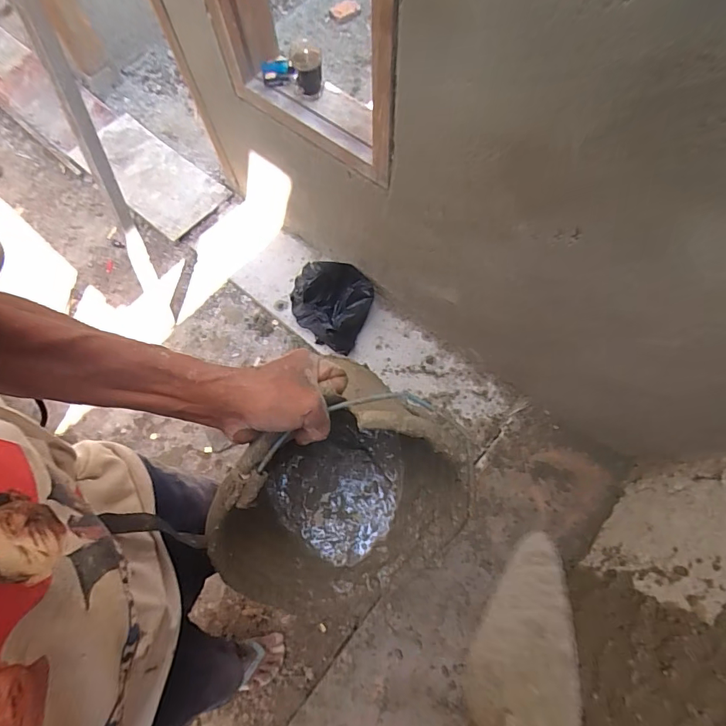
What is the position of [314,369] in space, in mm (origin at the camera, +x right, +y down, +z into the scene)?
(-46, 6, 407)

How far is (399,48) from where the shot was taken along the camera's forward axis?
0.706 metres

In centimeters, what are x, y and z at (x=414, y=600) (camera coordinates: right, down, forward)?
(14.6, 66.8, 121.7)

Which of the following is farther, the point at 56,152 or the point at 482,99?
the point at 56,152

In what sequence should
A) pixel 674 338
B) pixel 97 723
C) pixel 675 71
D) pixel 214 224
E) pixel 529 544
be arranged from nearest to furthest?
1. pixel 97 723
2. pixel 529 544
3. pixel 675 71
4. pixel 674 338
5. pixel 214 224

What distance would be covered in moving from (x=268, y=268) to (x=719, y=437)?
1.427 m

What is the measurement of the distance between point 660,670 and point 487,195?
0.861 m

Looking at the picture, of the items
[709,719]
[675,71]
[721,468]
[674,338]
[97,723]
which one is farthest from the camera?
[721,468]

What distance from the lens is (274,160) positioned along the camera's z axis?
1.330 meters

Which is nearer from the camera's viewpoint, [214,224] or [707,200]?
[707,200]

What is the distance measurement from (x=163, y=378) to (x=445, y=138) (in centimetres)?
71.5

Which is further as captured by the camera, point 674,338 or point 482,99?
point 674,338

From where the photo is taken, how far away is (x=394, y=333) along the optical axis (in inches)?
59.83

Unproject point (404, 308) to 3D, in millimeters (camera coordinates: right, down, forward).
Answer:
(147, -192, 1513)

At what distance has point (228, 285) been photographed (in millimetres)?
1588

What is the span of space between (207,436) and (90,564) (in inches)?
46.82

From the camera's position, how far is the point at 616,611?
88.3cm

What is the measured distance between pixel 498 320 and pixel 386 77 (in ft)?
2.158

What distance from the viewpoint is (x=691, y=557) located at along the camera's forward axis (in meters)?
0.849

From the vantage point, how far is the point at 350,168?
3.540 ft

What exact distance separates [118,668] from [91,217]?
1.950 metres

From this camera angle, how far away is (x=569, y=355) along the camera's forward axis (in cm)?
109.0

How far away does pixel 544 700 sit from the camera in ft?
1.028
